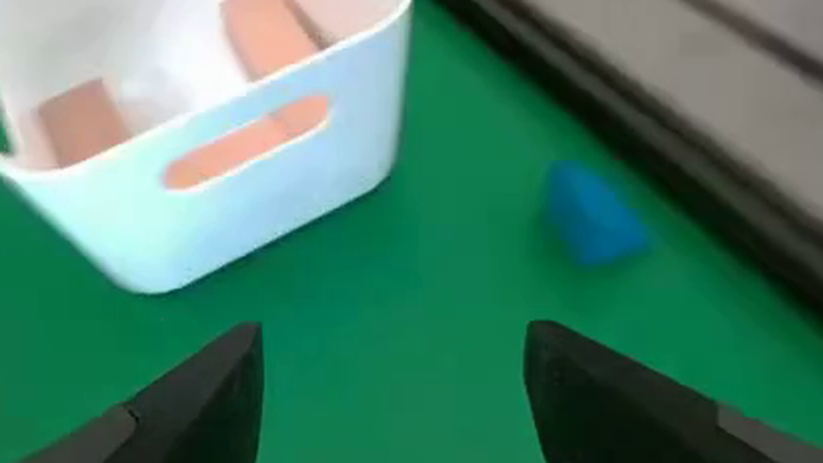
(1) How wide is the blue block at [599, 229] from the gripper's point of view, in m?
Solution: about 0.023 m
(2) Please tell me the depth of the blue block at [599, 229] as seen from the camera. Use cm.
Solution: about 21.9 cm
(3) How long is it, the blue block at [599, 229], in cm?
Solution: about 3.9 cm
